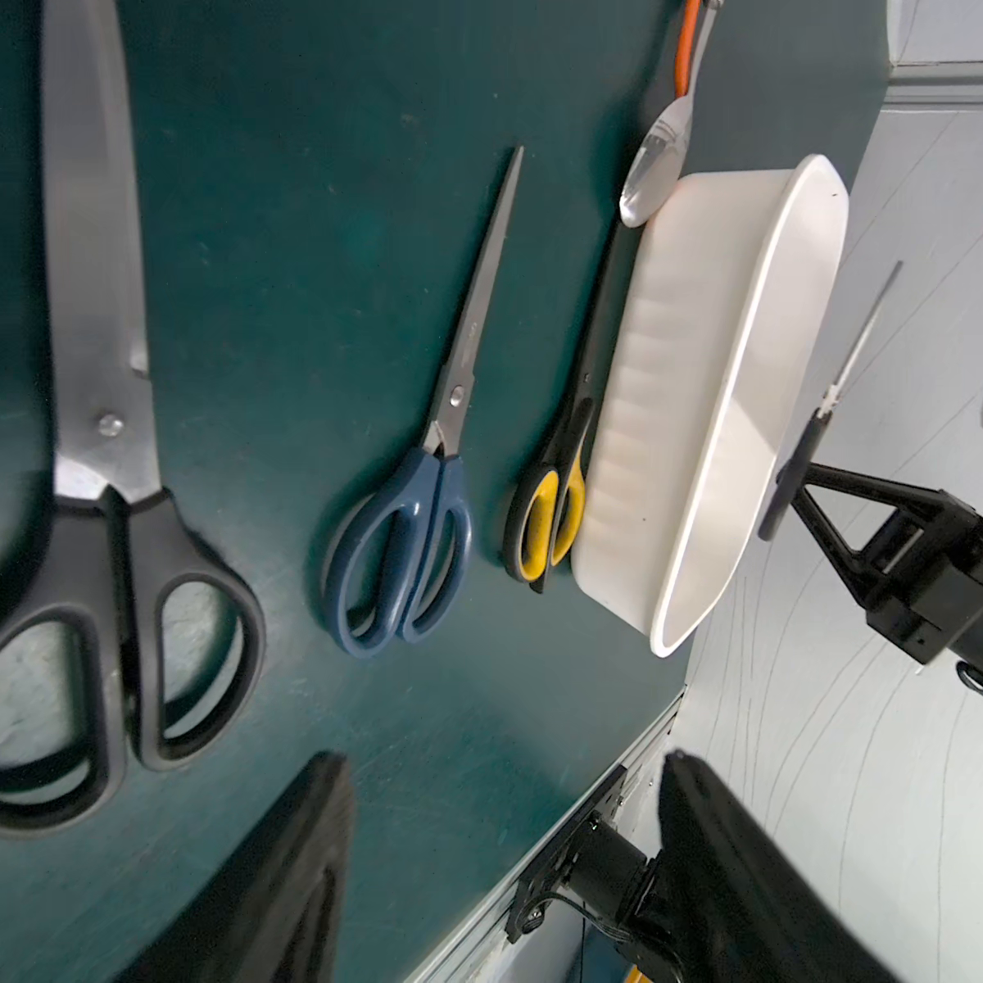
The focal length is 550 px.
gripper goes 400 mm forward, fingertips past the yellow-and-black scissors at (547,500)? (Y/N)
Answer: Y.
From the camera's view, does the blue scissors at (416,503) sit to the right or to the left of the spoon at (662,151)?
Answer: left
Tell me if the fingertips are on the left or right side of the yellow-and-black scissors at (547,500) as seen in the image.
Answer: left
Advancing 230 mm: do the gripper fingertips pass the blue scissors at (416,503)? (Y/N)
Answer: Y.
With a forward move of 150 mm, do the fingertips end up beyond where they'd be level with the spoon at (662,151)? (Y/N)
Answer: N.
